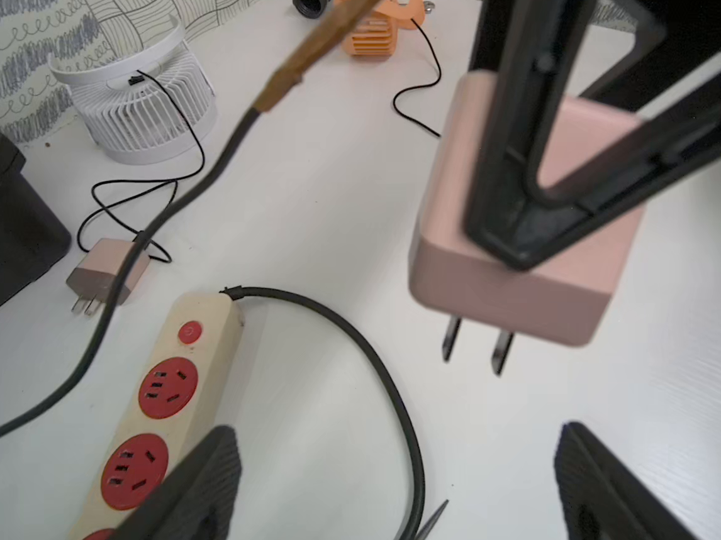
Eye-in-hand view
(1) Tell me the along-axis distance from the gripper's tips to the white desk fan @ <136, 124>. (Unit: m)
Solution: 0.351
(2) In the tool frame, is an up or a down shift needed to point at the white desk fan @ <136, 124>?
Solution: down
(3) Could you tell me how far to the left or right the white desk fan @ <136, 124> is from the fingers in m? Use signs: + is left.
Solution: 0.264
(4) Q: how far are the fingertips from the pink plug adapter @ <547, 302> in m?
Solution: 0.045
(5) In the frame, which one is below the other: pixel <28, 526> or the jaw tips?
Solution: pixel <28, 526>
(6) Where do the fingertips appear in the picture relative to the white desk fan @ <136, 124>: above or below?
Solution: below
